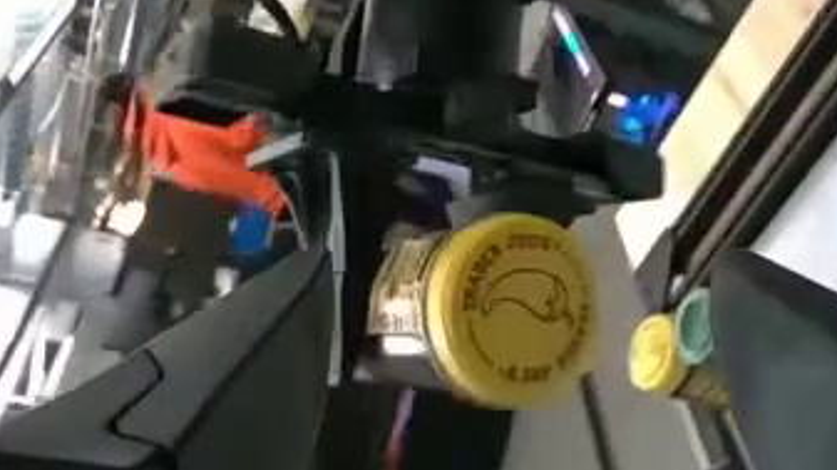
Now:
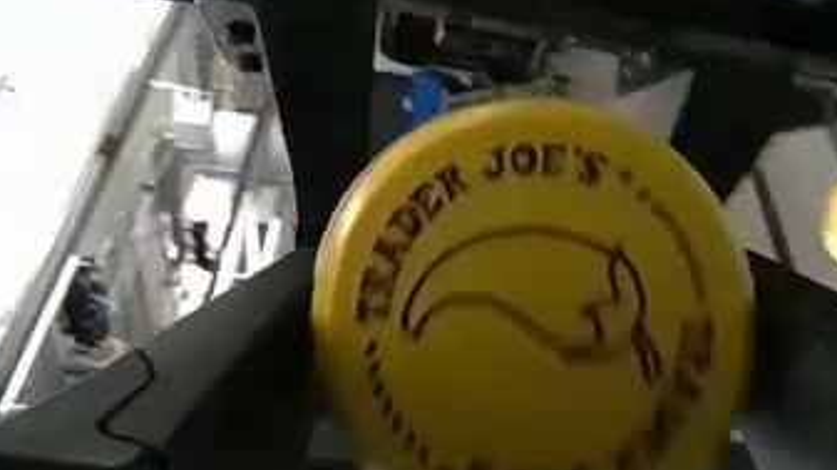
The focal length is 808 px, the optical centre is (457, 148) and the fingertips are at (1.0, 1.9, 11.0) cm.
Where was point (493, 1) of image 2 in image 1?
[448, 138]
